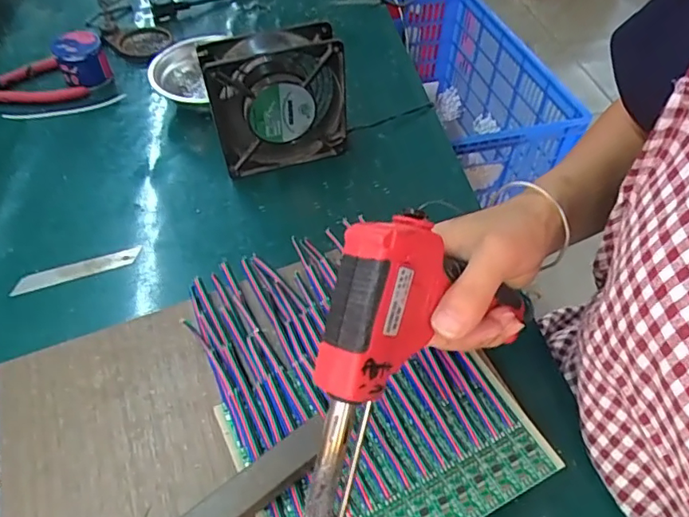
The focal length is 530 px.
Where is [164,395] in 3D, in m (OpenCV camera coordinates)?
(-0.115, 0.087, 0.341)

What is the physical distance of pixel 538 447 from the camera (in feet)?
1.022

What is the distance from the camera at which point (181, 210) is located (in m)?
0.492

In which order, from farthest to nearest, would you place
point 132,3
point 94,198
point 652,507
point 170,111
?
point 132,3
point 170,111
point 94,198
point 652,507

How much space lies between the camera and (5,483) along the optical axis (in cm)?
30.7

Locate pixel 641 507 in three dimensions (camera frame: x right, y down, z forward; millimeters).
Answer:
(169, 141, 304)

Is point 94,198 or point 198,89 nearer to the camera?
point 94,198

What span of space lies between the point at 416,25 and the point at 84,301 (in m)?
1.316

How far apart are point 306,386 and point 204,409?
6.5 cm

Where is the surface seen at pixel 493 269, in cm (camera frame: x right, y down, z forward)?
(7.7, 0.6, 27.6)

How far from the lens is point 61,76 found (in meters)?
0.612

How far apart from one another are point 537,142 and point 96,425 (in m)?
0.990

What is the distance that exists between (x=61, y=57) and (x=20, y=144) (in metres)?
0.119

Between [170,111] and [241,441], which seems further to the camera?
[170,111]

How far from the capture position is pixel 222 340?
1.160 ft

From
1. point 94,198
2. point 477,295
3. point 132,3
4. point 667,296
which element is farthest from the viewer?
point 132,3

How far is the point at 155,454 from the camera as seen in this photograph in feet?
1.044

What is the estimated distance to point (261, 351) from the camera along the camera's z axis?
35.0 centimetres

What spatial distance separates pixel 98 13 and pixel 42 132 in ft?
0.790

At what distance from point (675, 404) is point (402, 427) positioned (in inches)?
5.75

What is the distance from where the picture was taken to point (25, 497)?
0.990 ft

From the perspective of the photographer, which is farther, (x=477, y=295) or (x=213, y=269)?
(x=213, y=269)

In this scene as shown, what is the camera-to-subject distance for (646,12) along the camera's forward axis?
35.6 centimetres
